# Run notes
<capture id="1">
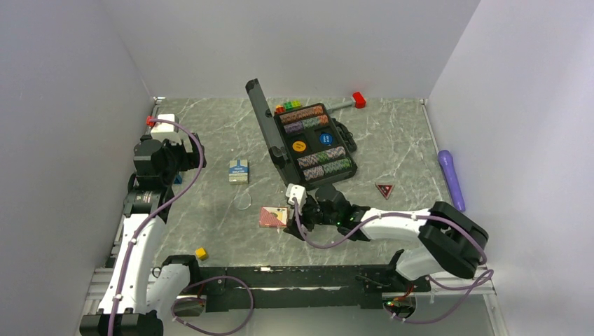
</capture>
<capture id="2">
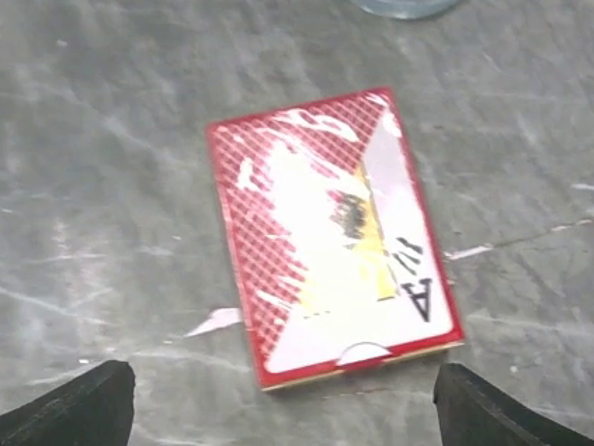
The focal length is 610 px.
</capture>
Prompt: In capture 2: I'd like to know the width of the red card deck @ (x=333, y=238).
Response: 6.5 cm.

